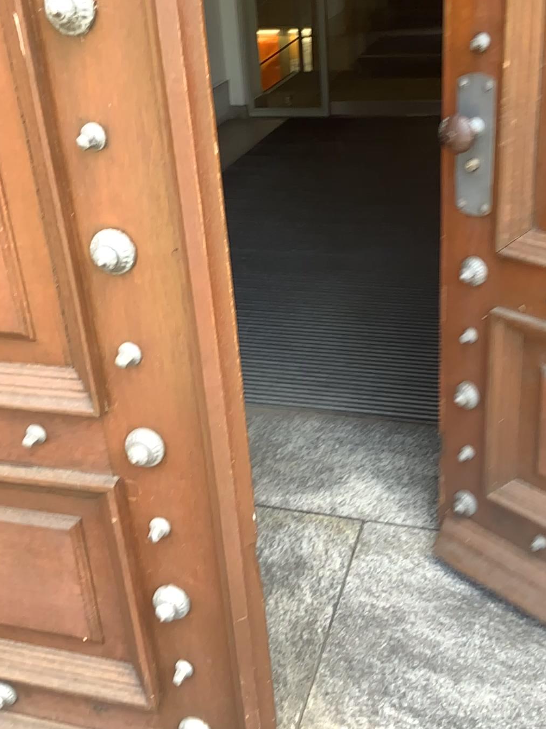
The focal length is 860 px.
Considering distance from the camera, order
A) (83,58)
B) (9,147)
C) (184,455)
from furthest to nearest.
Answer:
(184,455) > (9,147) > (83,58)

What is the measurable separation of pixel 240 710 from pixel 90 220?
87cm

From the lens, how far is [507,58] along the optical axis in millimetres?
1503

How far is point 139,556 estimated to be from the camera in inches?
55.1

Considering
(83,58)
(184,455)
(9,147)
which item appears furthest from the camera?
(184,455)

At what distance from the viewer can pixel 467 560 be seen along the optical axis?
204cm

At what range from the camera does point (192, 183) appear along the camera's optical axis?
1022 mm

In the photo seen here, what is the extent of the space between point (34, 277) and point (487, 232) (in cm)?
92

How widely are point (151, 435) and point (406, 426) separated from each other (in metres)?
1.53

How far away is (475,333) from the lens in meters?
1.81

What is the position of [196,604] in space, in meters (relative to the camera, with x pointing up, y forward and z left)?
(-0.38, 1.42, 0.12)

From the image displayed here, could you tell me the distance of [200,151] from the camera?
997mm

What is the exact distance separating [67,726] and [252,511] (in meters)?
0.80

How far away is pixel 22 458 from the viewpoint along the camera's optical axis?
1.36 meters

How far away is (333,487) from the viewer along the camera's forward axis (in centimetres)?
242

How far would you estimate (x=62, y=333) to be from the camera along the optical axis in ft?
4.08

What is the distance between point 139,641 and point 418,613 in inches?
29.2

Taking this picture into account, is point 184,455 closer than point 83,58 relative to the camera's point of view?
No

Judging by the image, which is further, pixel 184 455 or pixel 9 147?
pixel 184 455

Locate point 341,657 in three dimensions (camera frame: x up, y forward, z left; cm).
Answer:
(-62, 189, -15)

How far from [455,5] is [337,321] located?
6.27 feet

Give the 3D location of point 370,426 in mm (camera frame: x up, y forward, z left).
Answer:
(-191, 2678, -300)
